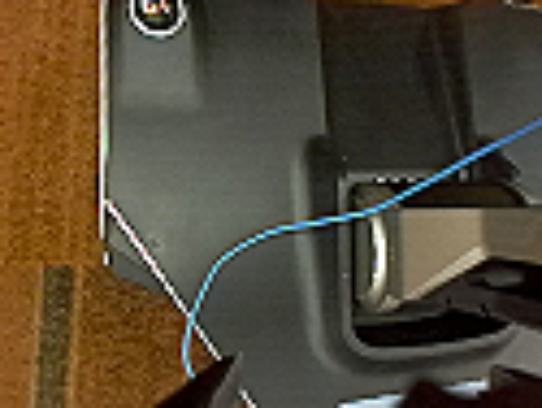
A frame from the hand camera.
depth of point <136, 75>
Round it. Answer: Roughly 40 cm from the viewpoint.
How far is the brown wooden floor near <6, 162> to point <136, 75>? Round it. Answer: ~38 cm
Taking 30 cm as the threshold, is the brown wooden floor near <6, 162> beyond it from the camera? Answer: yep
